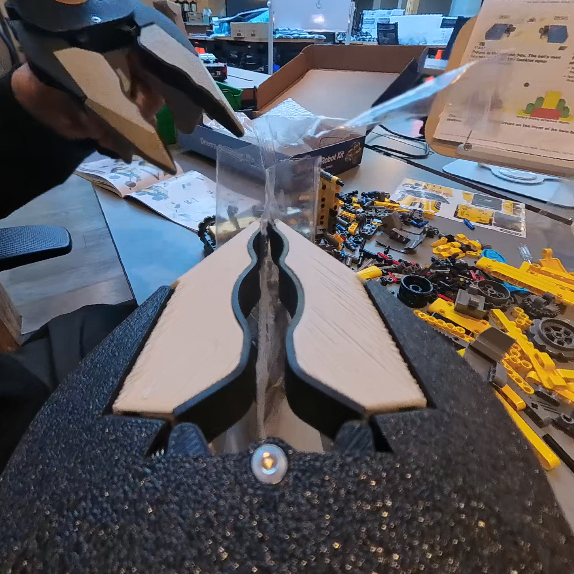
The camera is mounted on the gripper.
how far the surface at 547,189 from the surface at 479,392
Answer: 685 millimeters.
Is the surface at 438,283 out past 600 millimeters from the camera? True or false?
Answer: False.
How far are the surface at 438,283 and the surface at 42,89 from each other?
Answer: 405 millimeters.
